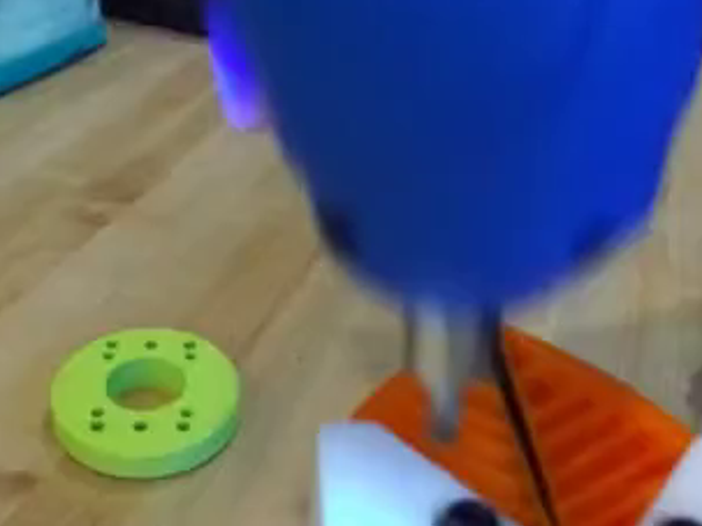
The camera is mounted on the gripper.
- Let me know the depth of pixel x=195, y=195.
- 57.6 centimetres
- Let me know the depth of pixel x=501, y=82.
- 7.2 centimetres
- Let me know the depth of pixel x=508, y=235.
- 8.1 centimetres
